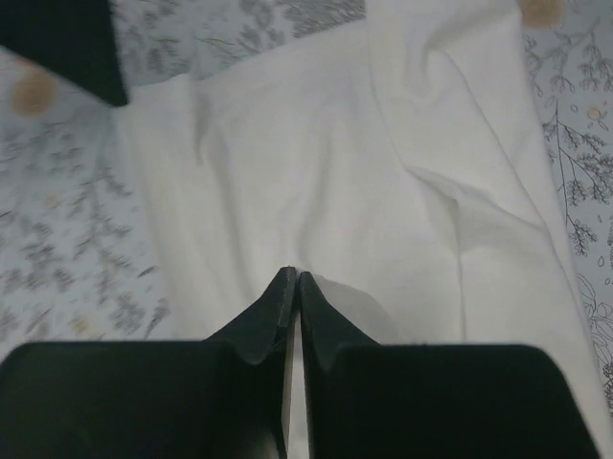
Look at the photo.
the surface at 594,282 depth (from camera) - 24.3 cm
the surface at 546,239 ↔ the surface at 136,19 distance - 35.8 cm
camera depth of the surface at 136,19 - 31.0 cm
